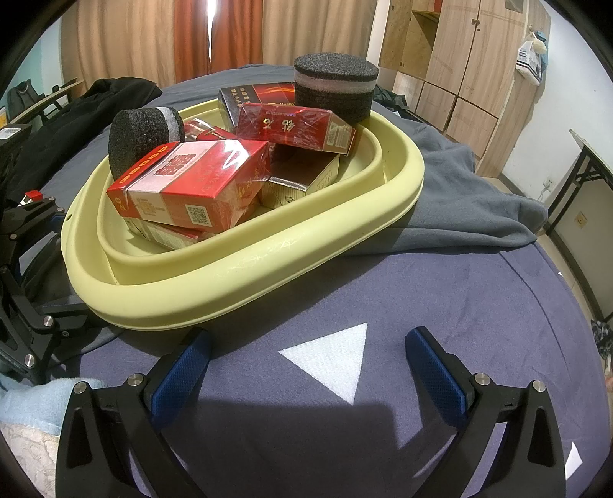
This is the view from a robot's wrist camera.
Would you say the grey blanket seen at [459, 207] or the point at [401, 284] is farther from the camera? The grey blanket seen at [459, 207] is further away.
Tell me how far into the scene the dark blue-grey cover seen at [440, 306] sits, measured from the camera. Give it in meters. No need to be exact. 0.13 meters, roughly.
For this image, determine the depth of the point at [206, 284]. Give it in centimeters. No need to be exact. Somewhere near 8 centimeters.
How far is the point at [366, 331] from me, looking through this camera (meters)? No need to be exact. 0.12 meters.
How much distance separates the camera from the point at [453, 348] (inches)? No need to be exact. Approximately 4 inches.
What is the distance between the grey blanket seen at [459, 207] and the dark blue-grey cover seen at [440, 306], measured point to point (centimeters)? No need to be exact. About 10 centimeters, straight-line.
